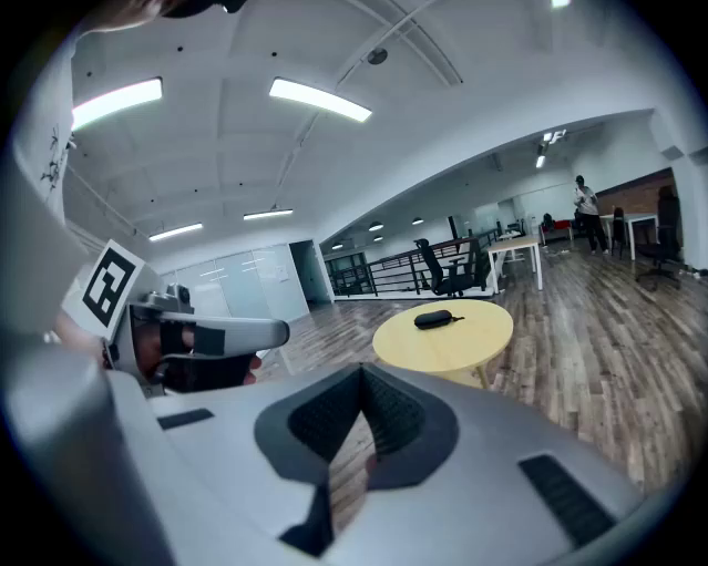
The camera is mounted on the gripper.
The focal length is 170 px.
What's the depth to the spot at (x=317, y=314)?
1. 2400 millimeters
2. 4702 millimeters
2. 4702 millimeters
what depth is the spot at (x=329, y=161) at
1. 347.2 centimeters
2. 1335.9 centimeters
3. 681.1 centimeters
1. 347.2 centimeters
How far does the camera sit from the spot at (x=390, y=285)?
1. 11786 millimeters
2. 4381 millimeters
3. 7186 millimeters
2. 4381 millimeters
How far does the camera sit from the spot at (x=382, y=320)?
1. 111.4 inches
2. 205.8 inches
1. 111.4 inches
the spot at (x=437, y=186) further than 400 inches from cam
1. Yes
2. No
2. No
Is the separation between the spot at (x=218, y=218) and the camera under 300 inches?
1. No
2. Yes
2. Yes
